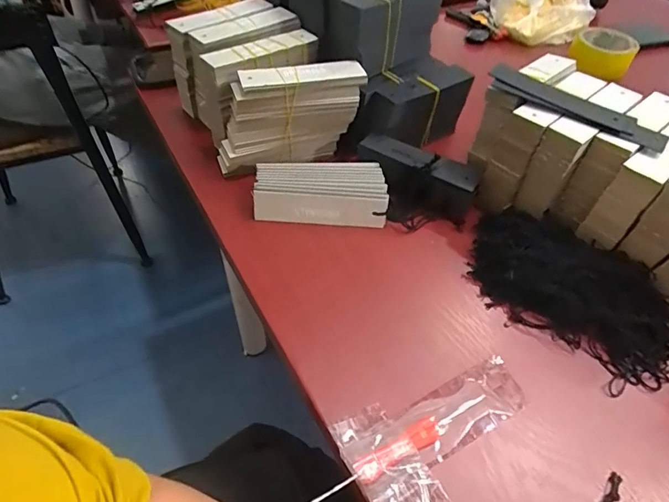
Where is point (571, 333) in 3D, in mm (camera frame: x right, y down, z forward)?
(194, 67, 362)

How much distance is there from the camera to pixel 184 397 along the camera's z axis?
1152 millimetres

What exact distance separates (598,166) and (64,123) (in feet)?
3.673

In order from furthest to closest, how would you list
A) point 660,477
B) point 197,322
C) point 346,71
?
point 197,322, point 346,71, point 660,477

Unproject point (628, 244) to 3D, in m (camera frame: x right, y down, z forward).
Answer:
(0.261, -0.006, 0.390)

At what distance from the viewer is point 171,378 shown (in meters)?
1.172

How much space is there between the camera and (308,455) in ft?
1.323

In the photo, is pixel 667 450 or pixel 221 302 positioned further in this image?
pixel 221 302

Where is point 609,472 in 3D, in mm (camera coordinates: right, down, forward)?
(183, 148, 294)

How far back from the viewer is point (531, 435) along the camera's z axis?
1.010 feet

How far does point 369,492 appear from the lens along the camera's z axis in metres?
0.274

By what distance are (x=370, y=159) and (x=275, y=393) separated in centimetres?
81.7

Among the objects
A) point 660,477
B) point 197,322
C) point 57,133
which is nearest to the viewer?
point 660,477

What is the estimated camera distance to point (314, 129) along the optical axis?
18.74 inches

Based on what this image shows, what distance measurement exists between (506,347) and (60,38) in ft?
3.505

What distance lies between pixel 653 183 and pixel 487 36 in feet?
1.739

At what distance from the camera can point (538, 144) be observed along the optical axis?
15.69 inches

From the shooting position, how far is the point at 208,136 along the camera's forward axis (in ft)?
1.687

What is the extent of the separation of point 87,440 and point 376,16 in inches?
17.23

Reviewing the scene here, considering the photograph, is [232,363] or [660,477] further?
[232,363]

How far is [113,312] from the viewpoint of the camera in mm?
1271

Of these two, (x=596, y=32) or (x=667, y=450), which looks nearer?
(x=667, y=450)

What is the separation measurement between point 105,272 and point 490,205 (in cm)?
121.3
